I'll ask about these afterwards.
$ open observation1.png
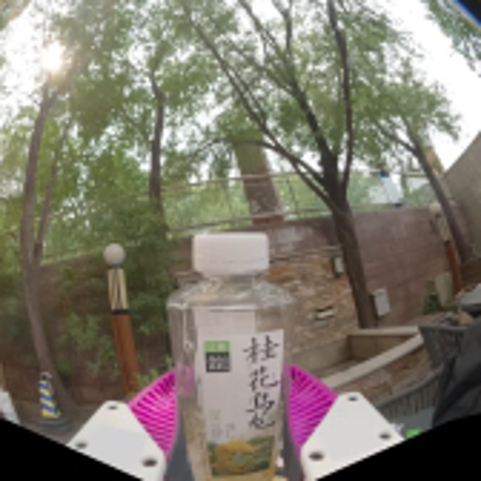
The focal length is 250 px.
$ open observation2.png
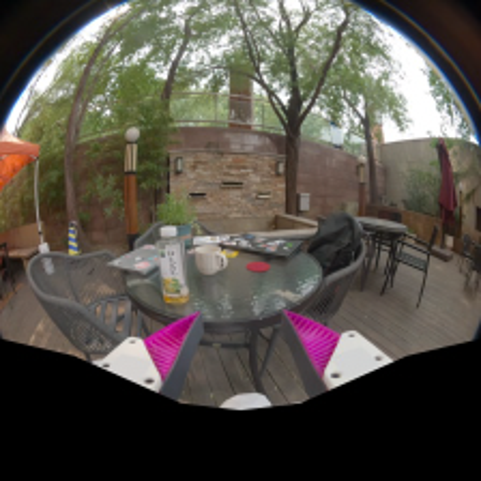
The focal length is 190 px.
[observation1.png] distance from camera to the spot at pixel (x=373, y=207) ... 402 cm.
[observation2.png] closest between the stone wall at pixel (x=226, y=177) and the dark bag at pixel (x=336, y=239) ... The dark bag.
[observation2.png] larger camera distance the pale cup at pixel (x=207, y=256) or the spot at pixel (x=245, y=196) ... The spot at pixel (x=245, y=196).
